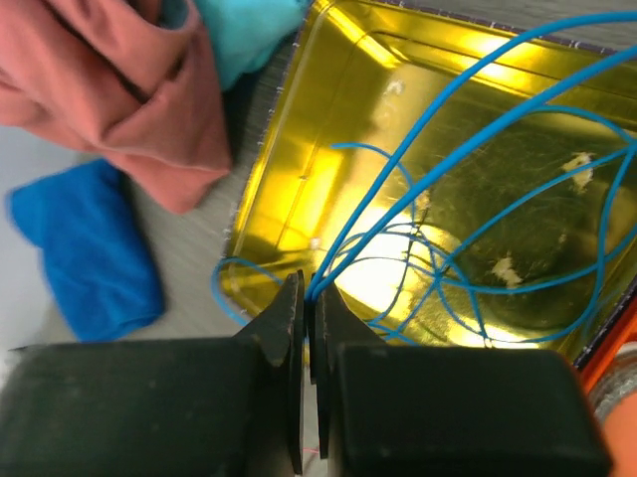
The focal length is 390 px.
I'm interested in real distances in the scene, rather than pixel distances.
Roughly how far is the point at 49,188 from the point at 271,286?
0.265 metres

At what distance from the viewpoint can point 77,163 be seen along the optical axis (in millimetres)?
418

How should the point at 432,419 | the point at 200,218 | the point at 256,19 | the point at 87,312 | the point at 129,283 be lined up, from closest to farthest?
the point at 432,419, the point at 256,19, the point at 200,218, the point at 129,283, the point at 87,312

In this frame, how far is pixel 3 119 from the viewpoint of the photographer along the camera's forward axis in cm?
25.2

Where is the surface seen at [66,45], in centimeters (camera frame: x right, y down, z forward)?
(-10.7, -8.2, 16.3)

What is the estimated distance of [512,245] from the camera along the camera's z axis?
0.612 feet

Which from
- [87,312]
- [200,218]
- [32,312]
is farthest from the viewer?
[32,312]

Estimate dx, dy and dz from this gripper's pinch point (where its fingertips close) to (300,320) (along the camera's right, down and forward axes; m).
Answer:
(-0.003, 0.004, -0.045)

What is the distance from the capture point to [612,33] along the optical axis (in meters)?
0.165

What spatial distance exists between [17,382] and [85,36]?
17.8cm

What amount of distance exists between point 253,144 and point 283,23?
9.3 centimetres

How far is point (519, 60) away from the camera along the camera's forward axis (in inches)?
6.39

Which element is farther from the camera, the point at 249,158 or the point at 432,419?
the point at 249,158

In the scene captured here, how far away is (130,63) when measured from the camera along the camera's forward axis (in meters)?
0.168

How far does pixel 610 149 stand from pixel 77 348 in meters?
0.200

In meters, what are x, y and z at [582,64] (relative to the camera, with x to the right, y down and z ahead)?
(0.094, -0.062, 0.137)

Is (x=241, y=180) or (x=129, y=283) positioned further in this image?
(x=129, y=283)

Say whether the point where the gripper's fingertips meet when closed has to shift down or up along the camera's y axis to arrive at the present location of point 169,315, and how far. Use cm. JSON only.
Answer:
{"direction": "down", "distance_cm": 5.1}

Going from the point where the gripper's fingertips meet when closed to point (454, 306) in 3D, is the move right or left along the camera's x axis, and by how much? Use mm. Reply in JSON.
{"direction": "right", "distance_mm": 73}

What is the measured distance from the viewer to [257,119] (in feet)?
0.909

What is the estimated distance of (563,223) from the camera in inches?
6.86

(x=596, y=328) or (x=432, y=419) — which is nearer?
(x=432, y=419)

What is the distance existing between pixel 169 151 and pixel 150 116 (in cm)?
3.1

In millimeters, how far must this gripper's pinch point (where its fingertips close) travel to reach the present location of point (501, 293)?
101

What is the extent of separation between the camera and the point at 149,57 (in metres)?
0.168

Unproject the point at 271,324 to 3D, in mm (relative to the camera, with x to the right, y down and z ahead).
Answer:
(-12, 21, 94)

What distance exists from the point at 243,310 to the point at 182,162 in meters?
0.095
